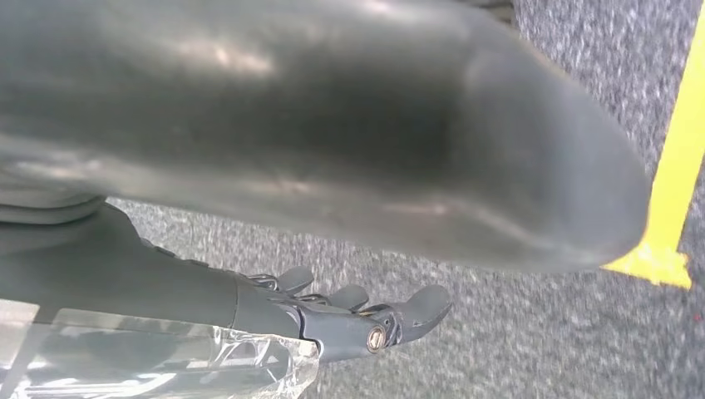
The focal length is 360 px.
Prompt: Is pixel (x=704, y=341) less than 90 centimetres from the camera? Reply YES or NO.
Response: YES

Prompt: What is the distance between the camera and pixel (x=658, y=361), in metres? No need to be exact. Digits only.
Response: 0.55

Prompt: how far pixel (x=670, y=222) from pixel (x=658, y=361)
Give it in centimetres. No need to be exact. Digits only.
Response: 22

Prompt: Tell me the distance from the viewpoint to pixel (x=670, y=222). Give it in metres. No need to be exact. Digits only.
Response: 0.54

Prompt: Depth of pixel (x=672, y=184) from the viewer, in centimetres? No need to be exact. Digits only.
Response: 54

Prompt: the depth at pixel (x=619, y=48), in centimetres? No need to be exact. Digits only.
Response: 57

